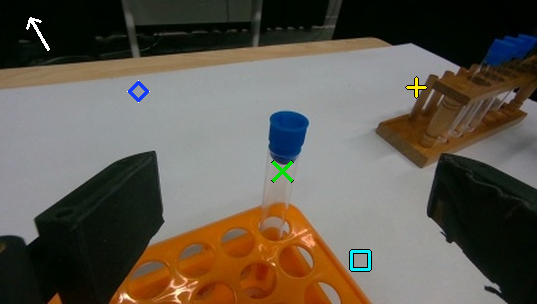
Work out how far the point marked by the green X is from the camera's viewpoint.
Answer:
~12.7 cm
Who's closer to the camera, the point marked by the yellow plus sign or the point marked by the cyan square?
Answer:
the point marked by the cyan square
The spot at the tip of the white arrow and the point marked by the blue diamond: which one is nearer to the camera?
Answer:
the point marked by the blue diamond
